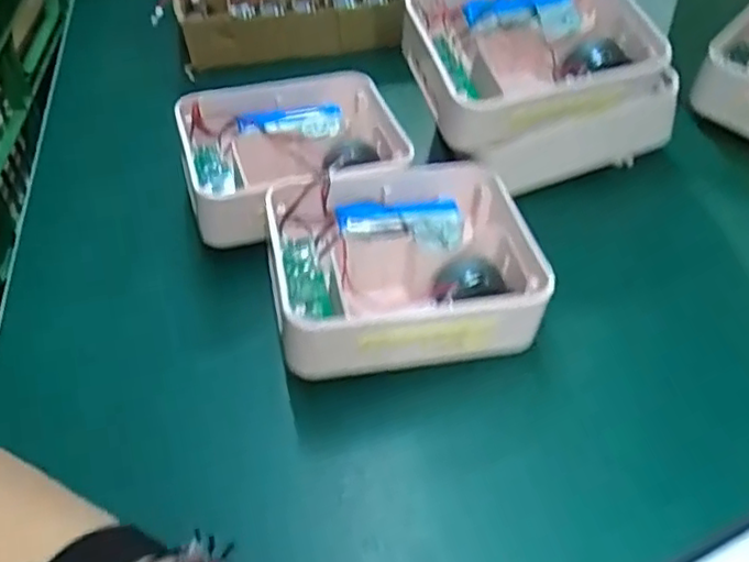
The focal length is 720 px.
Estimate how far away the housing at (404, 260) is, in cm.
36.4
